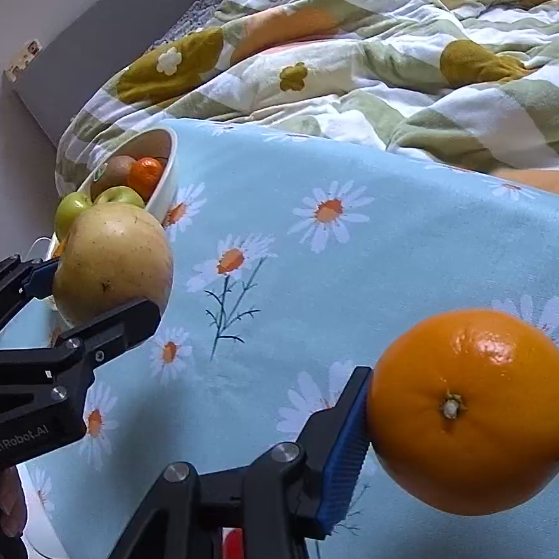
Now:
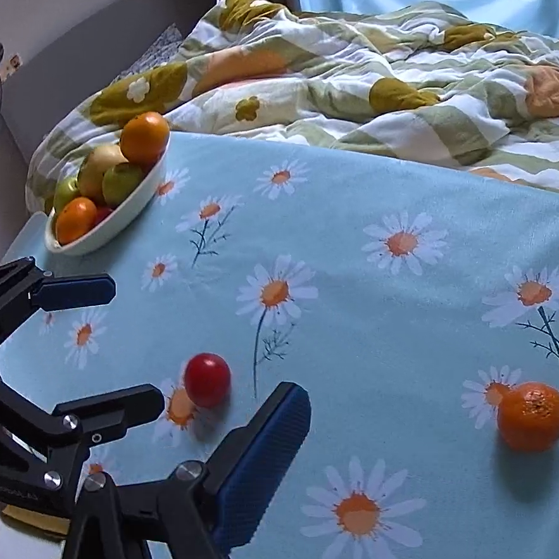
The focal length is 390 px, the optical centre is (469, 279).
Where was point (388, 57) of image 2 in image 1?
[457, 14]
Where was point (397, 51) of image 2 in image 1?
[468, 7]
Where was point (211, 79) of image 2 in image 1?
[250, 44]
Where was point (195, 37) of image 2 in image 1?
out of view
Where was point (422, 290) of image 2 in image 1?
hidden
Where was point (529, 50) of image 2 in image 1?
out of view
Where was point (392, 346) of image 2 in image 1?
[513, 532]
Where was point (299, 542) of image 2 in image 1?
out of view
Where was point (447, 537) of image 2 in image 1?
out of view
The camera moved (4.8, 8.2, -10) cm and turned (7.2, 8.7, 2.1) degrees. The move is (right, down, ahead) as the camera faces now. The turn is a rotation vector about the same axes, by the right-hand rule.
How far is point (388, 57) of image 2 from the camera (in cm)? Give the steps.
Same point in image 1: (457, 14)
Lens distortion: too large to triangulate
Depth ≈ 88.8 cm
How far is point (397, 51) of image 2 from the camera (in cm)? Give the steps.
Same point in image 1: (468, 7)
Lens distortion: too large to triangulate
Depth ≈ 91.0 cm
